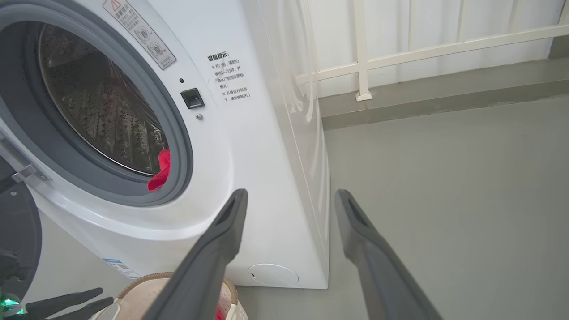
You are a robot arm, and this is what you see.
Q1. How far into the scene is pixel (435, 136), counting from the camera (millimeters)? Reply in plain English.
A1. Its depth is about 779 mm.

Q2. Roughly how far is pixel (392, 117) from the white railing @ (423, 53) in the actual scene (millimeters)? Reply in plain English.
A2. About 264 mm, straight-line.

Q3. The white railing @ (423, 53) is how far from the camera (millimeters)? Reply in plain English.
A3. 842 mm, roughly.

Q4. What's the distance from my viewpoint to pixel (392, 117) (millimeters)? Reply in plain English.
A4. Pixel (392, 117) sits about 910 mm away.

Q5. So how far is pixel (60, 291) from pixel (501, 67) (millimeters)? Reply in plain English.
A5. About 1852 mm, straight-line.

